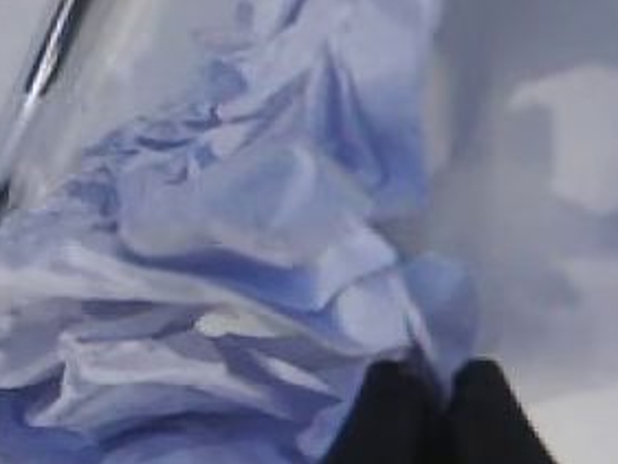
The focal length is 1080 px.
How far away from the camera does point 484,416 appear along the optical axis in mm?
101

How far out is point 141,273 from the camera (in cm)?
13.7

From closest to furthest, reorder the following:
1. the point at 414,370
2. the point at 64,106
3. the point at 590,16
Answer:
1. the point at 414,370
2. the point at 590,16
3. the point at 64,106

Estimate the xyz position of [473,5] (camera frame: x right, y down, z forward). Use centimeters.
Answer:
(2.2, -3.1, 14.4)

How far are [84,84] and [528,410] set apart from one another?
0.327ft

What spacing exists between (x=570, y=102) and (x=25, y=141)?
0.394 feet

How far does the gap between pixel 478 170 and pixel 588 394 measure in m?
0.04

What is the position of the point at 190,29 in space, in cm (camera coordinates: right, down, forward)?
(-2.0, -3.4, 18.1)

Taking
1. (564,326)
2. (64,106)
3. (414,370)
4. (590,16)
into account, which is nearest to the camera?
(414,370)

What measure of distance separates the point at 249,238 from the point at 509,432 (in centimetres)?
4.6

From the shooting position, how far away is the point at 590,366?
15.5cm

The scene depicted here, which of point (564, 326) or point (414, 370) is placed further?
point (564, 326)

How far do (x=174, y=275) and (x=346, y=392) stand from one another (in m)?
0.03

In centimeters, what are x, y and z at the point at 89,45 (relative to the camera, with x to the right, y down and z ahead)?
(-3.9, -3.3, 19.7)

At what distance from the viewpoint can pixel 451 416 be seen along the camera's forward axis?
0.10m

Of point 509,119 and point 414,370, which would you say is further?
point 509,119

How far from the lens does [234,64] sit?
5.65 inches

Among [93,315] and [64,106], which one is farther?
[64,106]

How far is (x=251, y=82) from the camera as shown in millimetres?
141

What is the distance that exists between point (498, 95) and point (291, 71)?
0.099ft

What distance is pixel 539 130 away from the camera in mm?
145

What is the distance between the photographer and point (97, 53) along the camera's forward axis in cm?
19.8

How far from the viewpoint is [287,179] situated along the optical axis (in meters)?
0.13
